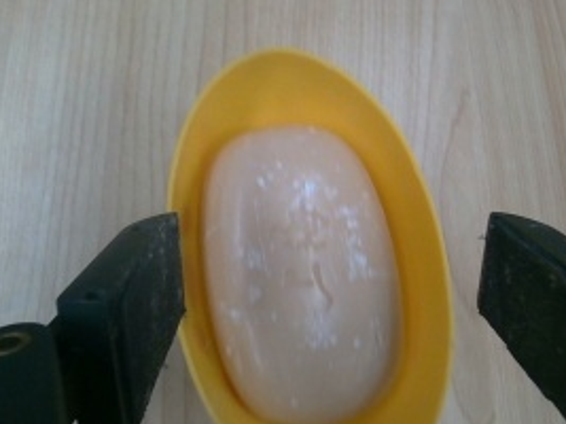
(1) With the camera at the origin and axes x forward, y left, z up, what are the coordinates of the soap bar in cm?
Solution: [12.8, -0.1, -0.7]
